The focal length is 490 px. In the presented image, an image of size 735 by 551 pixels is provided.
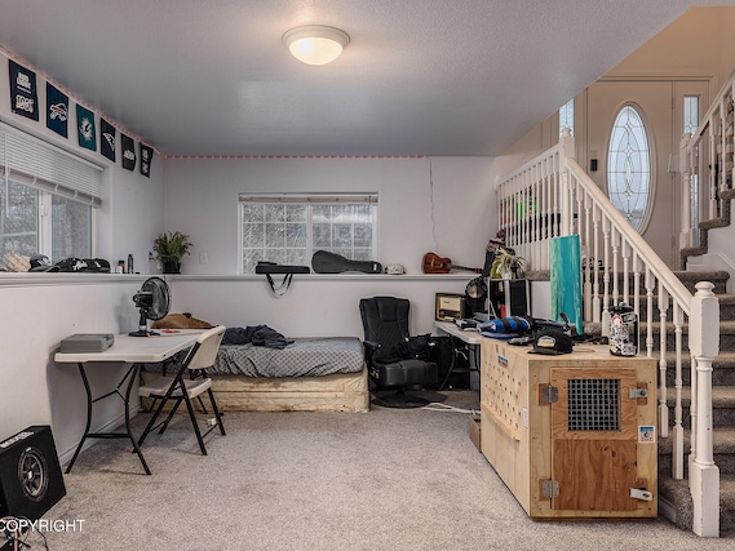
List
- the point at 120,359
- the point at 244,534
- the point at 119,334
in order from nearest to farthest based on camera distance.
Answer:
1. the point at 244,534
2. the point at 120,359
3. the point at 119,334

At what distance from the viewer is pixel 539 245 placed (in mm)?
4178

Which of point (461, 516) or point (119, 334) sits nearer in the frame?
point (461, 516)

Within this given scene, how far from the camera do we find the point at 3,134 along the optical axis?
9.43 feet

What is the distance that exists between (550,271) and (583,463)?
5.19ft

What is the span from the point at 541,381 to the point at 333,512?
1207mm

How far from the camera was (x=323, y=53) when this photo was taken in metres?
2.60

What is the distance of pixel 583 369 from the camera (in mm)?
2395

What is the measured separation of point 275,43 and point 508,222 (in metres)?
3.19

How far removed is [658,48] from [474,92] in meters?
3.32

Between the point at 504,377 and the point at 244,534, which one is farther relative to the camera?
the point at 504,377

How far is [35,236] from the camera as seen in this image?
10.9 feet

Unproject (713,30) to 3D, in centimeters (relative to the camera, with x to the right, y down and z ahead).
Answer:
(376, -267, 547)

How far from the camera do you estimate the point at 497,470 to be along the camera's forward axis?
2895 millimetres

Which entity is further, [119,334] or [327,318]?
[327,318]

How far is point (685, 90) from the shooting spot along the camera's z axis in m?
5.45

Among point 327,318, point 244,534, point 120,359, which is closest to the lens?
point 244,534

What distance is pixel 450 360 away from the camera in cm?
499

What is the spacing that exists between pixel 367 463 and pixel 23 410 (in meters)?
1.99

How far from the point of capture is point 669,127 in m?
5.43

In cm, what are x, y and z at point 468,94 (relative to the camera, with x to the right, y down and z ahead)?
(72, -129, 354)

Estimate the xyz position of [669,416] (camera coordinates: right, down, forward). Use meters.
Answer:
(1.65, 0.77, 2.75)

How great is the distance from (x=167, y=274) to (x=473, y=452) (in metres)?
3.53
